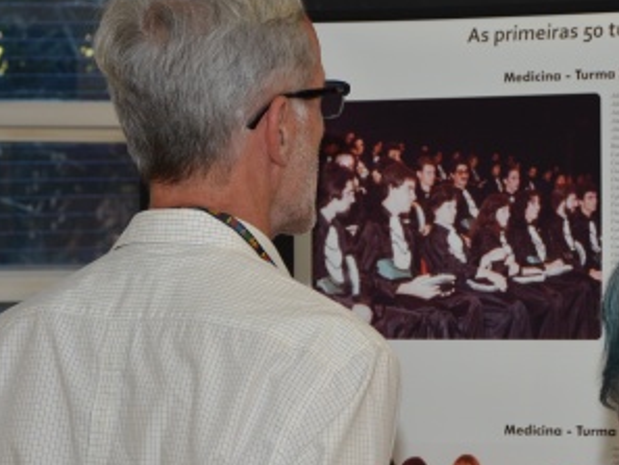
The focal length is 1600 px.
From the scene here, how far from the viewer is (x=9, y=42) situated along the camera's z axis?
384 centimetres

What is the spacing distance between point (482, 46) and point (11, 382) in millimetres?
1219

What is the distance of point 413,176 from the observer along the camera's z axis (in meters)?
2.65

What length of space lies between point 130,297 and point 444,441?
1.12 m

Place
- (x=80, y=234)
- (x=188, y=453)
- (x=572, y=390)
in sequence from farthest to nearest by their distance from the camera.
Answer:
(x=80, y=234), (x=572, y=390), (x=188, y=453)

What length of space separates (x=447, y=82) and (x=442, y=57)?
4 cm

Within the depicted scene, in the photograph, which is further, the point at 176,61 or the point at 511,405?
the point at 511,405

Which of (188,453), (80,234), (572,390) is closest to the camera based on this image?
(188,453)

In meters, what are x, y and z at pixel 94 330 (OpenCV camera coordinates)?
(-0.21, 0.10, 1.60)

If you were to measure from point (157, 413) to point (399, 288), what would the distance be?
1.15 meters

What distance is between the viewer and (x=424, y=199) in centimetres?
264

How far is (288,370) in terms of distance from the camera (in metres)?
1.48

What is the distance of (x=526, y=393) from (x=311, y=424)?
1.16 meters

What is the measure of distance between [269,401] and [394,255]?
1.20 meters

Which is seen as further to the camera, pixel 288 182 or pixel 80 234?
pixel 80 234

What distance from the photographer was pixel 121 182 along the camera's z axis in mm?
3879

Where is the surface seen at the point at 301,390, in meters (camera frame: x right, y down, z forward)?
(-0.01, 0.15, 1.47)

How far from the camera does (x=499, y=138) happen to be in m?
2.59

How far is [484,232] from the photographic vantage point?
261 cm

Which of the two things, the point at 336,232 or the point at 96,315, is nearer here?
the point at 96,315

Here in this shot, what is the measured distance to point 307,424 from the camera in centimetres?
147

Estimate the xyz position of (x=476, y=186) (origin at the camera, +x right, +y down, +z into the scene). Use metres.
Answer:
(0.27, -0.08, 2.61)

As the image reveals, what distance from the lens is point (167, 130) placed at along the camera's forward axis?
5.38ft
